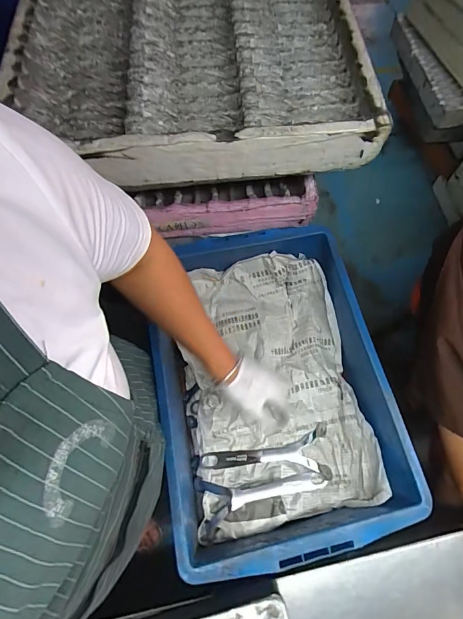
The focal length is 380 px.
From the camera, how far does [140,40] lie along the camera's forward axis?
564 mm

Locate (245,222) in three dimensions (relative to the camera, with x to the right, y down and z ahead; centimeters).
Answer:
(2.8, -16.2, 68.8)

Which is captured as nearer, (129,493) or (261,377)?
(129,493)

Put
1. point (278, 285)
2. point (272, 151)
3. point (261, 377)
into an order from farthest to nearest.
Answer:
point (278, 285)
point (261, 377)
point (272, 151)

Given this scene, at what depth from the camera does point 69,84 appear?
58.5cm

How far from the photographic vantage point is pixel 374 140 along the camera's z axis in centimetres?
49.8

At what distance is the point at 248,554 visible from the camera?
52.7 centimetres

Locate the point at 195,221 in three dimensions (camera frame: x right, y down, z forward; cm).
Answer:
(-6.2, -15.7, 67.0)

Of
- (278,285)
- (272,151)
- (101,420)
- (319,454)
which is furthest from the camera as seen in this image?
(278,285)

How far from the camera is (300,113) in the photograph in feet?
1.787

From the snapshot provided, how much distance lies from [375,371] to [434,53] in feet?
4.264

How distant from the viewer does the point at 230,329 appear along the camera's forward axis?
0.728 metres

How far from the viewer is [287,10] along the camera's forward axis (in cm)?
62.9

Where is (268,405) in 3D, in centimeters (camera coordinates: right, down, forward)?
(5.7, 13.6, 56.4)

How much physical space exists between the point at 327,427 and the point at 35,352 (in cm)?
57.2

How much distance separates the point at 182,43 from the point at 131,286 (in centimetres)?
43.6

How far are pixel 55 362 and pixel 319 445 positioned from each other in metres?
0.555

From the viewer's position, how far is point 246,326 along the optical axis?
730 mm

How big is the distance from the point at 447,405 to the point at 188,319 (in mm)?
559

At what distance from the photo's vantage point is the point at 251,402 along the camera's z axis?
543 mm

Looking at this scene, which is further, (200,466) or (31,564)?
(200,466)

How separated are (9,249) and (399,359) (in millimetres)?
1264
